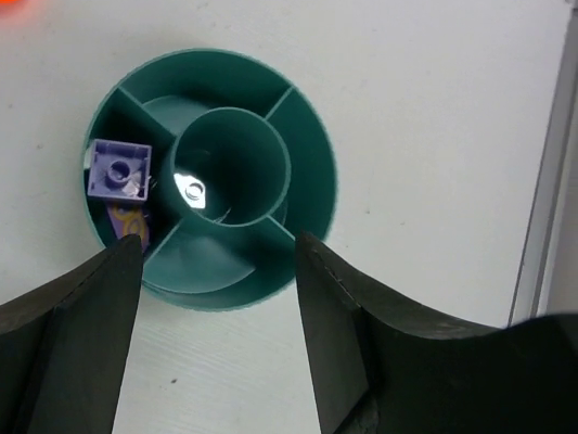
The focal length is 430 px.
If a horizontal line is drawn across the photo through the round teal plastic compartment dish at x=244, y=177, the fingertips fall below it.
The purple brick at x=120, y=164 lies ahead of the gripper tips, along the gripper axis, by 8.1 centimeters.
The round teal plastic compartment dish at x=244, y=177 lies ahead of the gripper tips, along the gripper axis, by 10.3 centimeters.
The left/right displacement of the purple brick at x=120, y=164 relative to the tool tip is 5.7 centimeters to the left.
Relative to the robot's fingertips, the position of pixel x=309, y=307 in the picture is lower.
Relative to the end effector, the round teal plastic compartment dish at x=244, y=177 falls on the right.
